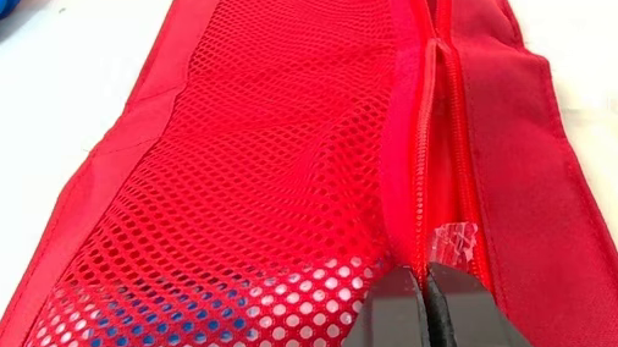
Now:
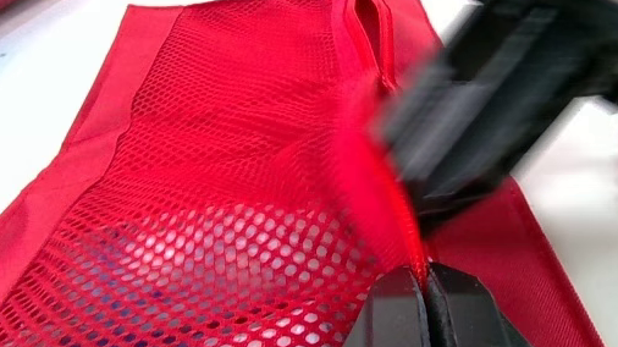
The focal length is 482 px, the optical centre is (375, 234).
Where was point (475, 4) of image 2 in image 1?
out of view
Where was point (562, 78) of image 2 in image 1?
moved
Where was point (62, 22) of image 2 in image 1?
out of view
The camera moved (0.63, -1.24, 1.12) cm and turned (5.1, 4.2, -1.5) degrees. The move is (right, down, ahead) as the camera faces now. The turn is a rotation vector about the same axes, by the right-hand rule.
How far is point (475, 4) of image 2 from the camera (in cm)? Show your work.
Match in image 1: out of view, so can't triangulate
Depth ≈ 10.4 cm
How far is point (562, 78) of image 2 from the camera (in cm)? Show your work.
Match in image 1: it moved, so can't triangulate
Depth ≈ 10.1 cm
